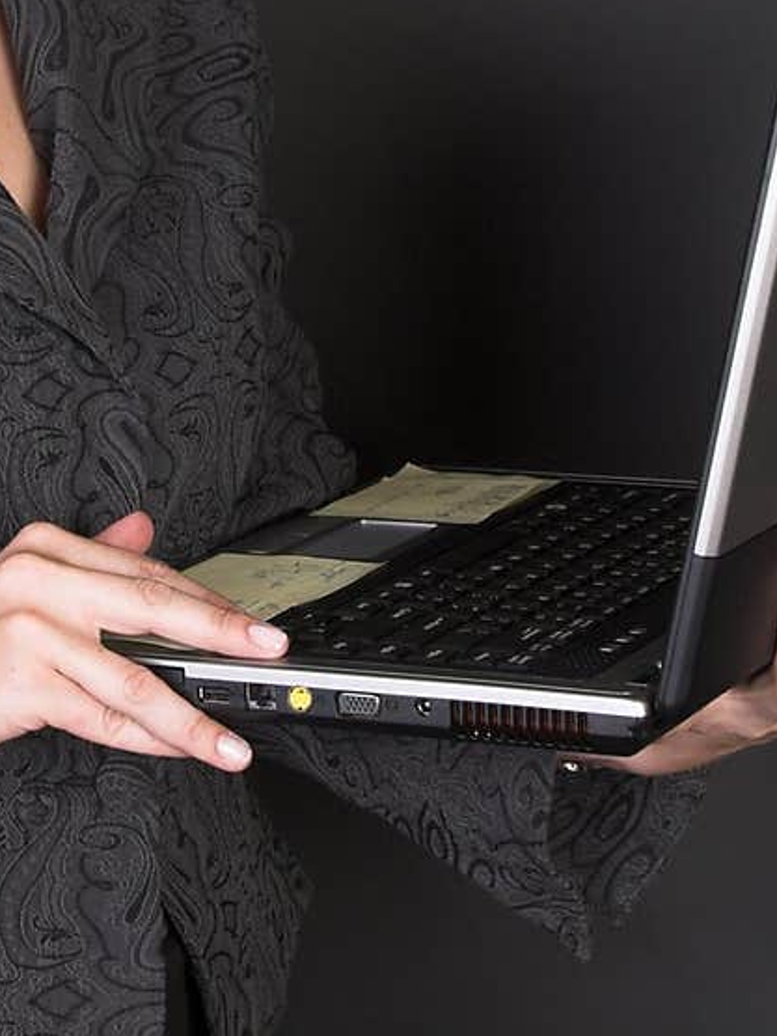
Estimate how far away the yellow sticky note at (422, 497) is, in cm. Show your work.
Endpoints: (318, 510), (555, 480)
Actual size ≈ 15.3 cm
Apparent size = √((555 − 318)² + (510 − 480)²) = 239 px
Focal length ≈ 2890 px
Depth = focal length × actual size / apparent size = 2890 × 15.3 / 239 = 185.0 cm
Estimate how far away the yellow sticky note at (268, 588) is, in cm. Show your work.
Endpoints: (187, 569), (365, 576)
Actual size ≈ 10.2 cm
Apparent size = √((365 − 187)² + (576 − 569)²) = 178 px
Depth = focal length × actual size / apparent size = 2890 × 10.2 / 178 = 165.6 cm
